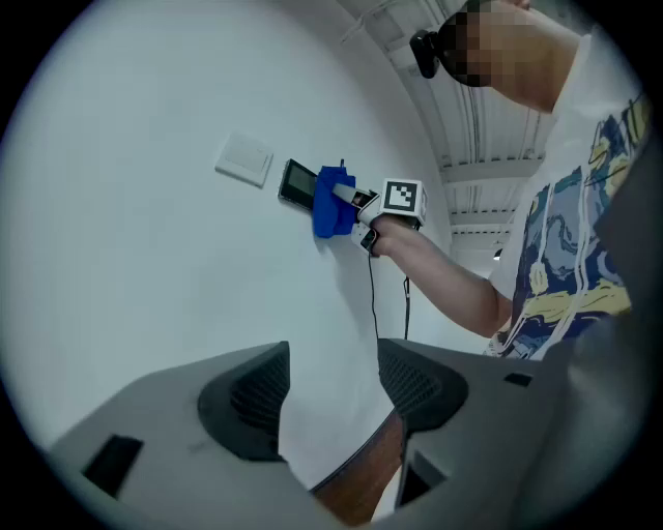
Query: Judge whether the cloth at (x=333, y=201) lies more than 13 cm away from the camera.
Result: Yep.
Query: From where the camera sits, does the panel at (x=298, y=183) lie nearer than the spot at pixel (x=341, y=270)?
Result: Yep.
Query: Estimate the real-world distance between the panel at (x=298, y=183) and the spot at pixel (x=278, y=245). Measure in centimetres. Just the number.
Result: 13.9
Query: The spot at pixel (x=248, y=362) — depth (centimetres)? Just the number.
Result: 5.4
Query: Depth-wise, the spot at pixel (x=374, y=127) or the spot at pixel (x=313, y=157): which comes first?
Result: spot at pixel (x=313, y=157)
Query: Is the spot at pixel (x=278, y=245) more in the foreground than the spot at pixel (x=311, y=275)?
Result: Yep.
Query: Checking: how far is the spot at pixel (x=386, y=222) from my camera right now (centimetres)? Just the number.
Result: 26.4
